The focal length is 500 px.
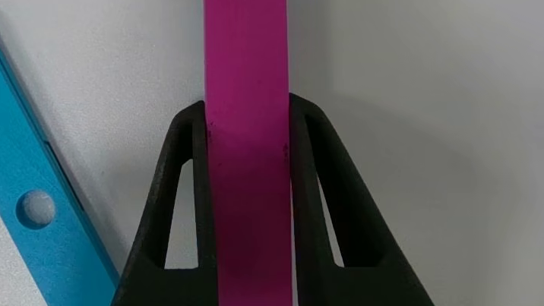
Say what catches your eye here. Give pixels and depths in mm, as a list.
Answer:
- pink bar [246, 11]: 117 mm
- blue diagonal [13, 162]: 118 mm

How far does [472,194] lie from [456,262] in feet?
0.06

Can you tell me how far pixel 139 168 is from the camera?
0.13 m

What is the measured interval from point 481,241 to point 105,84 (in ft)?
0.36

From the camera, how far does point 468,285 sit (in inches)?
5.52

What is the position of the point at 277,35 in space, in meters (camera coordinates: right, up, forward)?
(0.001, 0.028, 0.118)

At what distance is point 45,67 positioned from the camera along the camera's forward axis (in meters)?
0.13

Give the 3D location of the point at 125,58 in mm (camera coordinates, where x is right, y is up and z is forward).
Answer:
(-39, 25, 128)

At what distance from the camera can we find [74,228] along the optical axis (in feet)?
0.39

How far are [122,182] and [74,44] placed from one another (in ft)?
0.13

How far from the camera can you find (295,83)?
13.4 centimetres

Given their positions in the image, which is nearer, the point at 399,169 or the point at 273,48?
the point at 273,48

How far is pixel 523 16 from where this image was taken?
143mm

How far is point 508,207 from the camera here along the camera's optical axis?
14.2cm

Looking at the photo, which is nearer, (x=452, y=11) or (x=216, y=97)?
(x=216, y=97)

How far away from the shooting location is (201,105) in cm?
12.2

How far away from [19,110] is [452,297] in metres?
0.12
